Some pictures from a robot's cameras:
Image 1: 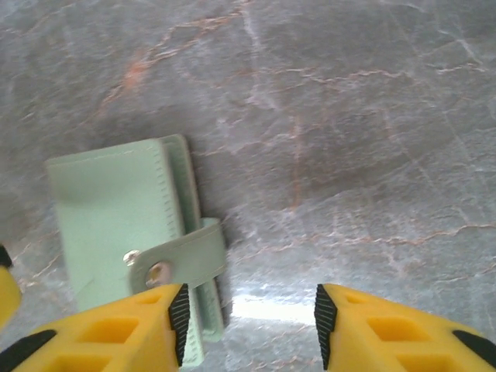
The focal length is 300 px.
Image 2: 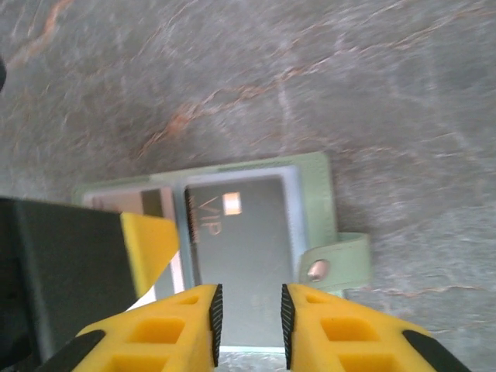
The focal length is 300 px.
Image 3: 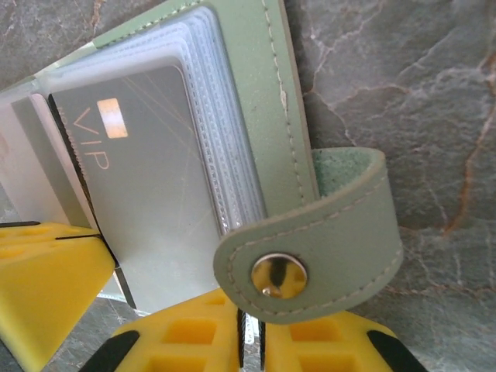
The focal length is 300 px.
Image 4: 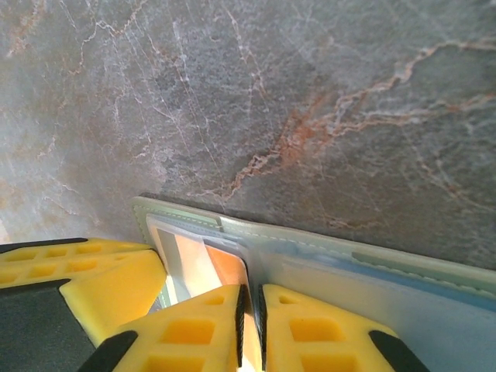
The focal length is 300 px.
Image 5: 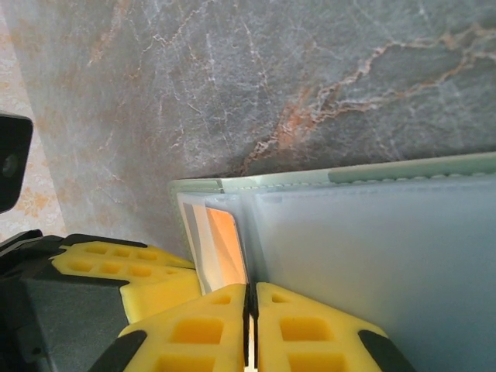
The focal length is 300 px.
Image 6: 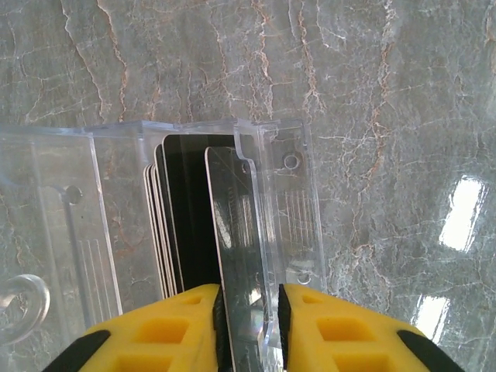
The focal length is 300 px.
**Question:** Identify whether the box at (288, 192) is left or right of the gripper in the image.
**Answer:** right

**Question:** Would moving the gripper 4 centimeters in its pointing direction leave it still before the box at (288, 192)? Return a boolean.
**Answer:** true

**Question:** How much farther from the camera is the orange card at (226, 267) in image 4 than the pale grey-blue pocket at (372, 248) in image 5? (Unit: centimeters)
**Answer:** 2.9 centimeters

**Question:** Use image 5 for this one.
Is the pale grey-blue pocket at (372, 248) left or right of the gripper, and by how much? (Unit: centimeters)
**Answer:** 2.7 centimeters right

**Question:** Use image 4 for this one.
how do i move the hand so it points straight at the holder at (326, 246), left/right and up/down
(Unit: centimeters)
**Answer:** 1.8 centimeters right, then 2.5 centimeters up

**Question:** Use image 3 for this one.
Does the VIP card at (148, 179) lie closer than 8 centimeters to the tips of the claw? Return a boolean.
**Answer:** true

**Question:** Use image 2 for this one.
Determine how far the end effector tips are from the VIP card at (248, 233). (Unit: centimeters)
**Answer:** 7.4 centimeters

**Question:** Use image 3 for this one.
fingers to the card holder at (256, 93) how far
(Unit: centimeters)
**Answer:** 6.1 centimeters

